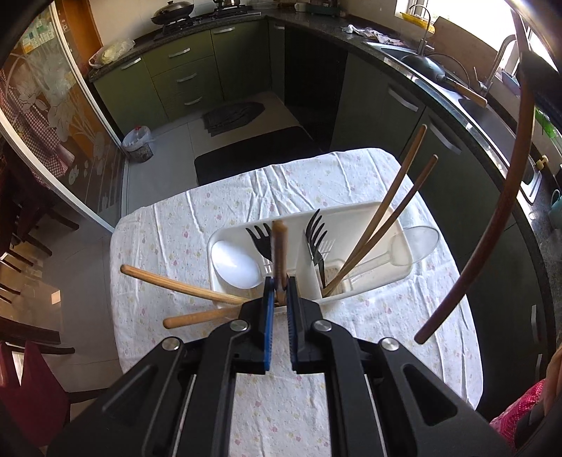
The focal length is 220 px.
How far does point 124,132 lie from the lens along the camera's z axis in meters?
1.277

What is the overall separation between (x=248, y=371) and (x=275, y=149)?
4.560 ft

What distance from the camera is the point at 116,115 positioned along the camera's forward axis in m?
1.110

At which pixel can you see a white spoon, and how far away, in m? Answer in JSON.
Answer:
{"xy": [235, 269], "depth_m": 0.154}

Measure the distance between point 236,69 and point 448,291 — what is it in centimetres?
176.6

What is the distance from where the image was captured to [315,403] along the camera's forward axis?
219 mm

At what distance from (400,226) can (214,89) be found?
1742 mm

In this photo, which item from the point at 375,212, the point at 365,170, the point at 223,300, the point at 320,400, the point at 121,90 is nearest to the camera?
the point at 223,300

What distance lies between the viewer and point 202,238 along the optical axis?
32.3cm

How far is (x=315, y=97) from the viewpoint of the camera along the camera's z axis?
3.311ft

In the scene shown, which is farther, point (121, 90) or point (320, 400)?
point (121, 90)

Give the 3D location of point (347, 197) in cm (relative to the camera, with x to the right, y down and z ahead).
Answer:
(11.5, -5.7, 34.7)

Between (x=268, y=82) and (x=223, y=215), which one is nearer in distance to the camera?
(x=223, y=215)

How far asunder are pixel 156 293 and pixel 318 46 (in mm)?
1116

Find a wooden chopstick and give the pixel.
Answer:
(280, 253)

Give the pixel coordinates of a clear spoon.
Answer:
[415,243]

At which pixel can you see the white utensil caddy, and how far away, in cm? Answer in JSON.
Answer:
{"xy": [369, 211], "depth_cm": 16.1}

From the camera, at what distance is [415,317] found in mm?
261

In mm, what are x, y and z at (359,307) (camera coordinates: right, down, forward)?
(111, 105, 271)

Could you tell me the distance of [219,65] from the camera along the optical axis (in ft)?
3.879

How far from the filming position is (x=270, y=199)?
0.347 m
